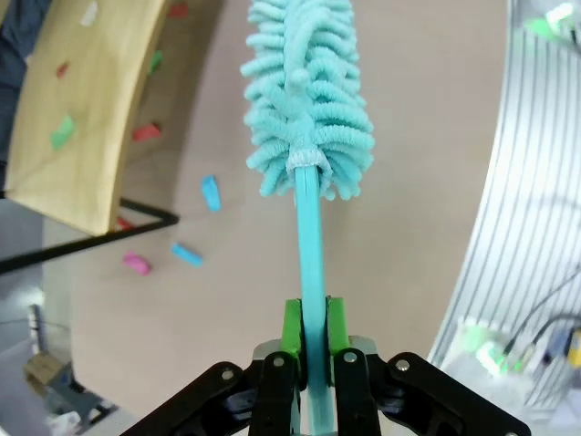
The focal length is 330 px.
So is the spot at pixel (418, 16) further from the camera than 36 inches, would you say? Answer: no
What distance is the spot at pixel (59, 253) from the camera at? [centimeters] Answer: about 22.3 centimeters
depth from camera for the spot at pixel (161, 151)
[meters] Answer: about 0.447 meters
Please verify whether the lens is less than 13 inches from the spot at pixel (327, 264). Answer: no
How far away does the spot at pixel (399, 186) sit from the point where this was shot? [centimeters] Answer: about 40.6 centimeters
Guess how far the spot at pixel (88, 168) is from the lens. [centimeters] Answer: about 29.0 centimeters
